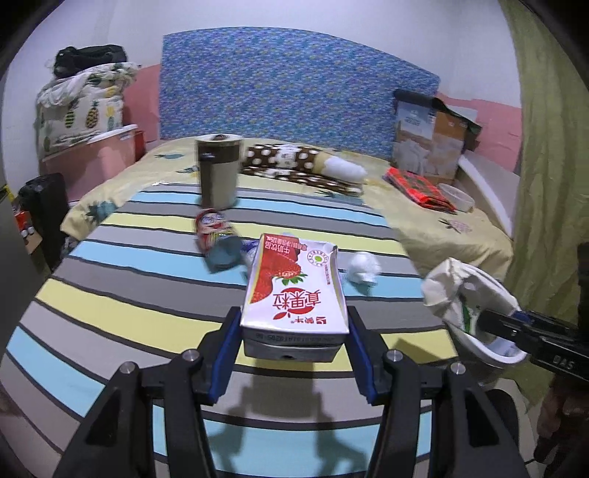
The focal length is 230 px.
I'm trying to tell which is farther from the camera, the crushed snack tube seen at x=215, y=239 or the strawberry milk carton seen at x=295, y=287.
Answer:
the crushed snack tube
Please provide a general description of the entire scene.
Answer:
Two black gripper fingers with blue inner edges are positioned around a white and red carton bearing a strawberry picture. Behind it, a crushed can-like container, a silver cylindrical container and a crumpled white item rest on a surface with blue, yellow and grey stripes. Yellow patterned bedding, a blue speckled panel, stacked belongings and a green curtain are visible in the background.
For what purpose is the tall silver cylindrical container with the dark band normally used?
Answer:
Holding a beverage
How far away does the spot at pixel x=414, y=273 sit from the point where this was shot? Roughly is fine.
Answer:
approx. 0.33 m
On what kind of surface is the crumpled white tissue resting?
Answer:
A striped cloth-like surface
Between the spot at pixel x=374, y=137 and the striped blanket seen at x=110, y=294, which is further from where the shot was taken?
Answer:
the spot at pixel x=374, y=137
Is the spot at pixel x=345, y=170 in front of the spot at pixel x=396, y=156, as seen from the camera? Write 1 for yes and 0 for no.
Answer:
1
